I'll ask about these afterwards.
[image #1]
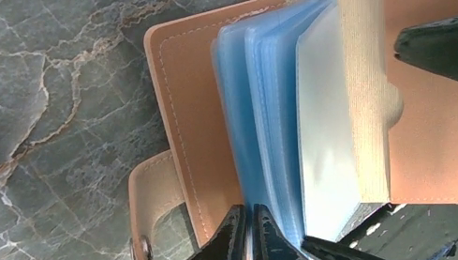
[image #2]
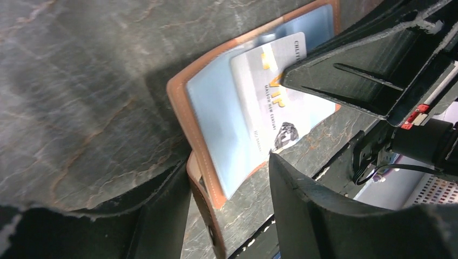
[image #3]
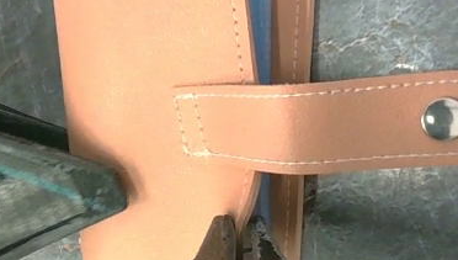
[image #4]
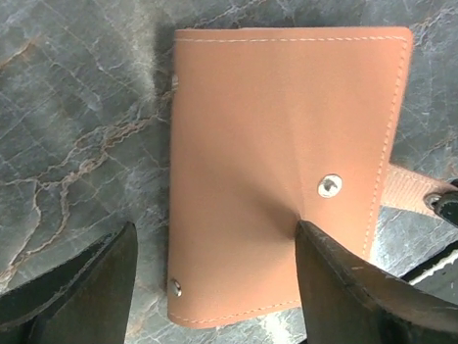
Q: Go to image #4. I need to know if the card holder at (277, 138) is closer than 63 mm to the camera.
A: Nope
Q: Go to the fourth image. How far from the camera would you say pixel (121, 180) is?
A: 144 mm
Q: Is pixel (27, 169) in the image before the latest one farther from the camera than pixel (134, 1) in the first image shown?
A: Yep
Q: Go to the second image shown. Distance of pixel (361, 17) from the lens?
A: 216 mm
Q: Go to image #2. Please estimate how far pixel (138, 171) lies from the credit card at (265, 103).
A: 94 mm
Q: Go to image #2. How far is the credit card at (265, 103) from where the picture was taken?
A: 167 mm
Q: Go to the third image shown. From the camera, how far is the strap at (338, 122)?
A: 125 mm
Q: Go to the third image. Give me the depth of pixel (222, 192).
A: 144 mm
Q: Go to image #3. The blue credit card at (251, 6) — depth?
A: 139 mm
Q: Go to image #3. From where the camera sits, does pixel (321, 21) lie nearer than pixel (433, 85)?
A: Nope
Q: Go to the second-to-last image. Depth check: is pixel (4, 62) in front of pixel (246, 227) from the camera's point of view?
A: Nope
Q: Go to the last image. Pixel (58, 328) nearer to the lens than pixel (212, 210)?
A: Yep
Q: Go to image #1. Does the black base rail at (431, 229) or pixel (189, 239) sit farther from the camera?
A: The black base rail at (431, 229)
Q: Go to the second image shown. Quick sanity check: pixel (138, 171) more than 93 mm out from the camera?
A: Yep
